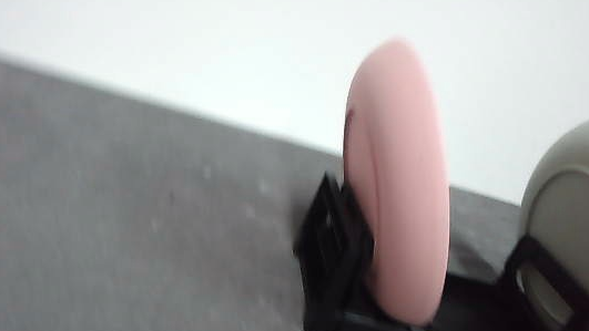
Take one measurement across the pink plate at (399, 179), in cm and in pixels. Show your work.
Physical span ≈ 17.7 cm
Opposite edges: (378, 46), (416, 324)
Apparent span = √((416 − 378)² + (324 − 46)²) = 281 px
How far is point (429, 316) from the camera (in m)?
0.313
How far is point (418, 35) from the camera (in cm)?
67.5
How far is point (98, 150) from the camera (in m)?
0.491
